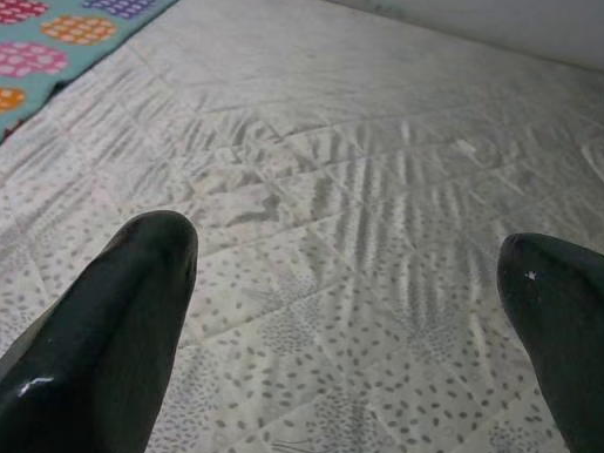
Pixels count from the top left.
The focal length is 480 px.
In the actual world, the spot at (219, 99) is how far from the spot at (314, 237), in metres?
Around 0.351 metres.

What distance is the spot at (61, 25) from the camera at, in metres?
It's about 0.898 metres away.

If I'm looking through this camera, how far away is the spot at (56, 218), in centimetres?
The depth is 54.4 centimetres.

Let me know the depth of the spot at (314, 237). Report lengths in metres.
About 0.595 metres.

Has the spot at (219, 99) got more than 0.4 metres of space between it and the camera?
yes

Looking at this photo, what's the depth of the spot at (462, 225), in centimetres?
It's about 67.2 centimetres away.

